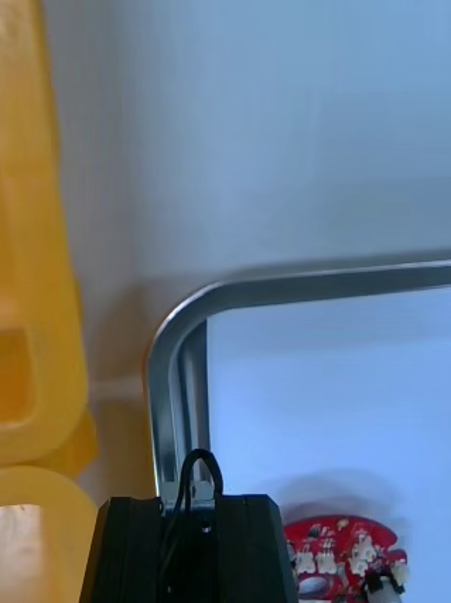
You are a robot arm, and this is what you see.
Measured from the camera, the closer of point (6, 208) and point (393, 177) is point (6, 208).
